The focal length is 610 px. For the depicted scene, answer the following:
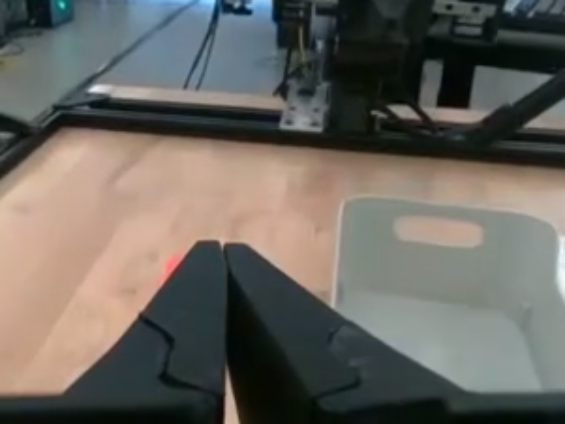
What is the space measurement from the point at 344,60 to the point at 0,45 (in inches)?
138.37

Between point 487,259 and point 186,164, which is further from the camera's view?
point 186,164

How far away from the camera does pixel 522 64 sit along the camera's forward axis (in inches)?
38.95

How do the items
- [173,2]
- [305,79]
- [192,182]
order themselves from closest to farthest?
[192,182] → [305,79] → [173,2]

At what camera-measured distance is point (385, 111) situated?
0.717 meters

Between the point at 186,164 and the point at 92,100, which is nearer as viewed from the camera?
the point at 186,164

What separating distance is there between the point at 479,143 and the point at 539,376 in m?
0.343

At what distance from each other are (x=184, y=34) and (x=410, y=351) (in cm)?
365.2

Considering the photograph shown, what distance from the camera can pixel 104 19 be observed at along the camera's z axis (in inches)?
168.54

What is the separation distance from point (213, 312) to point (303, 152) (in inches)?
24.72

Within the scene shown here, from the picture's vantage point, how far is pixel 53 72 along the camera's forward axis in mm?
3272

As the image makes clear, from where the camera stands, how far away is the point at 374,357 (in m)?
0.069

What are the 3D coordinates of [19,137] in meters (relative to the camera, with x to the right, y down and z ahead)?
(-0.300, -0.084, 0.653)

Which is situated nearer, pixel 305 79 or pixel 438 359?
pixel 438 359

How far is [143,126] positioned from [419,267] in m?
0.400

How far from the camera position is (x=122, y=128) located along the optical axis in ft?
2.383

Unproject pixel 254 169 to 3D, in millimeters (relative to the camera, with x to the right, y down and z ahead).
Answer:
(-32, -46, 658)

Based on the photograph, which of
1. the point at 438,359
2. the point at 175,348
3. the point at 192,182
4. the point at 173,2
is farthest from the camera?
the point at 173,2

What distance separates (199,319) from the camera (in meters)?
0.075

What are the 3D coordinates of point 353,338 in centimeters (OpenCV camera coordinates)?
(0.8, 1.4, 7.4)

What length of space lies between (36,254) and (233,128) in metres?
0.302

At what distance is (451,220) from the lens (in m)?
0.480

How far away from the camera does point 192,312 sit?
0.077 meters
